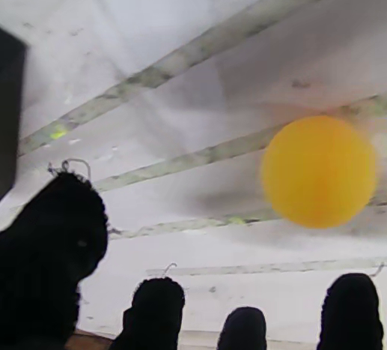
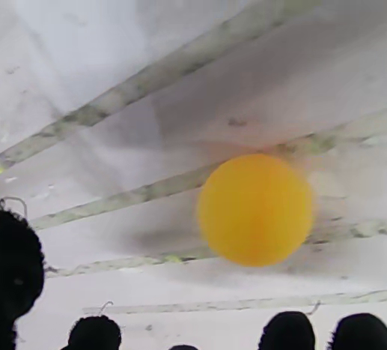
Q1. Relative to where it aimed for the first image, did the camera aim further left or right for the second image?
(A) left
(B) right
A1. (B) right

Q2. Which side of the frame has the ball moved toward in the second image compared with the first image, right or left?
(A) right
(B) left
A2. (B) left

